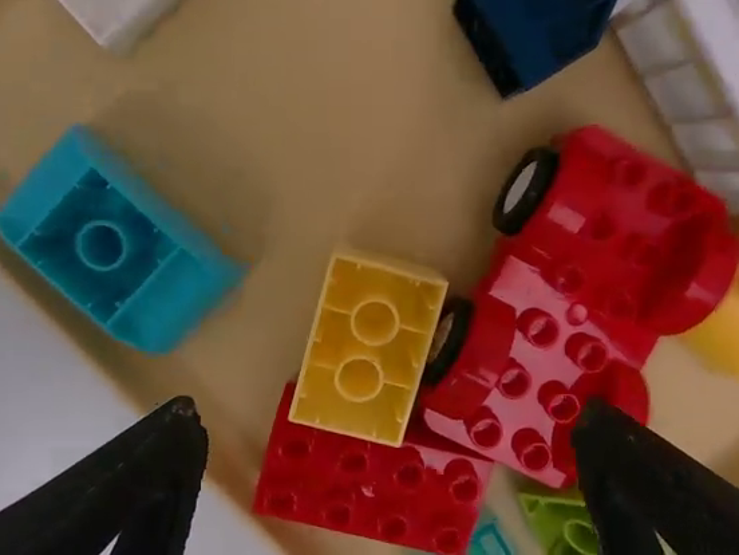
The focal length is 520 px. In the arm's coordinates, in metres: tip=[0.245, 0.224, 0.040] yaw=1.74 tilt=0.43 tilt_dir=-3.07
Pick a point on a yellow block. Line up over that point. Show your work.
Yellow block: pixel (379, 303)
Spot straight below the gripper: (378, 359)
Offset right in the image ~ 0.000 m
Offset up in the image ~ 0.015 m
Image right, in the arm's axes = (cos(yaw), sin(yaw)) = (cos(1.74), sin(1.74)) = (-0.168, 0.986)
Image up, in the arm's axes = (-sin(yaw), cos(yaw)) = (-0.986, -0.168)
Move = offset right * image right + offset up * image up = 0.000 * (-0.168, 0.986) + 0.015 * (-0.986, -0.168) = (-0.015, -0.003) m
Goal = tip + move = (0.245, 0.224) + (-0.015, -0.003) = (0.230, 0.221) m
Length of the move = sqrt((-0.015)**2 + (-0.003)**2) = 0.015 m
Already lined up (within 0.02 m)? 0.015 < 0.02, so yes
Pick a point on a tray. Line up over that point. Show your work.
Tray: pixel (311, 106)
Spot straight below the gripper: (378, 359)
Offset right in the image ~ -0.019 m
Offset up in the image ~ 0.072 m
Image right, in the arm's axes = (cos(yaw), sin(yaw)) = (cos(1.74), sin(1.74)) = (-0.168, 0.986)
Image up, in the arm's axes = (-sin(yaw), cos(yaw)) = (-0.986, -0.168)
Move = offset right * image right + offset up * image up = -0.019 * (-0.168, 0.986) + 0.072 * (-0.986, -0.168) = (-0.068, -0.031) m
Goal = tip + move = (0.245, 0.224) + (-0.068, -0.031) = (0.177, 0.193) m
Length of the move = sqrt((-0.068)**2 + (-0.031)**2) = 0.075 m
Already lined up (within 0.02 m)? 0.075 >= 0.02, so no
